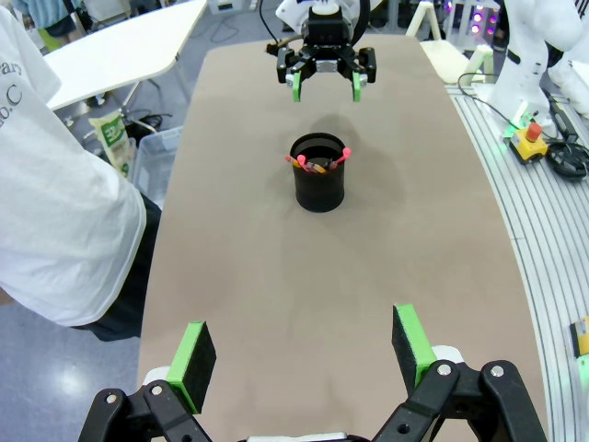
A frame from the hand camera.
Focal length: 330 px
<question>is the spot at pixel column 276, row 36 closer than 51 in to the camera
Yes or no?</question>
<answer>No.</answer>
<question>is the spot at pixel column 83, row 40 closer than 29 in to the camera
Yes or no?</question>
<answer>No.</answer>
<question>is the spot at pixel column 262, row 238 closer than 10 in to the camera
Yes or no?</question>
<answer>No.</answer>
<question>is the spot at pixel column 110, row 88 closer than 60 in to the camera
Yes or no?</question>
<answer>Yes.</answer>
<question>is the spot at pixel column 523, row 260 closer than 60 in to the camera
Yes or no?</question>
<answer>Yes.</answer>
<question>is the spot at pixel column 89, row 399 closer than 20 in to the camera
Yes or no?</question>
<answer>No.</answer>
